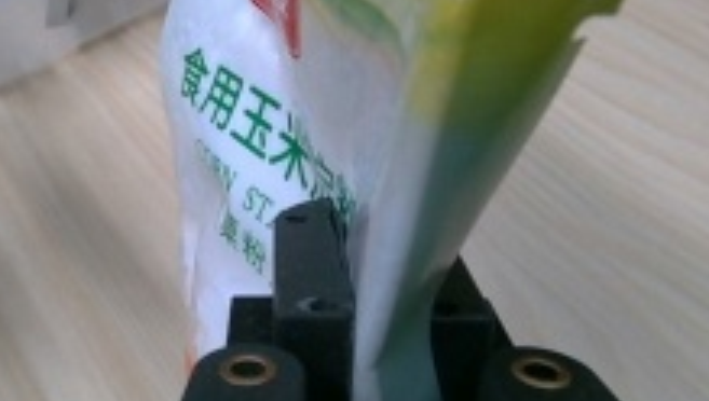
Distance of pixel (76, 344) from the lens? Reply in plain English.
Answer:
The camera is 24.4 cm from pixel (76, 344).
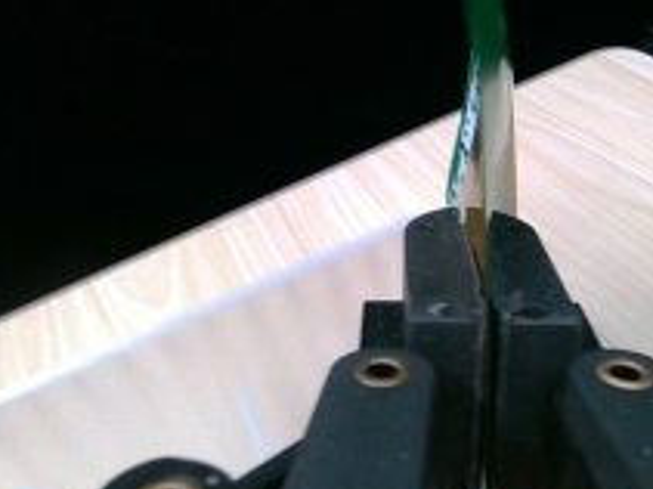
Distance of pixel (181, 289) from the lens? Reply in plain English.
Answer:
The camera is 37.8 cm from pixel (181, 289).
